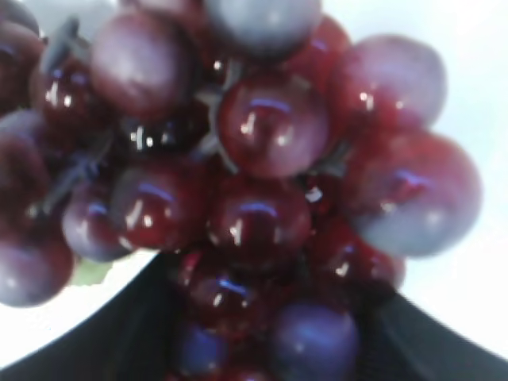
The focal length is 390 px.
<question>Straight-line distance, gripper fingertips to the grape at 262,159? (in mm) No need to be exact. Leave out the unit.</question>
<answer>48</answer>
